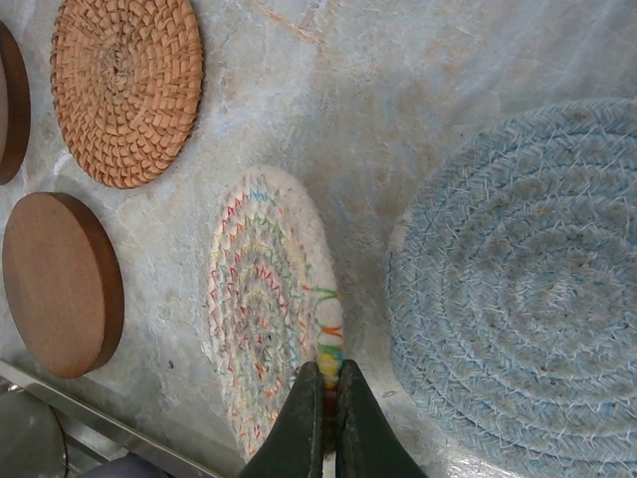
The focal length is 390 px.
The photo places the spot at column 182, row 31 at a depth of 16.1 cm.
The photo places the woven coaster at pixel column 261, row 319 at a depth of 12.7 cm.
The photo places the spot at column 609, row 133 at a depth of 9.9 cm.
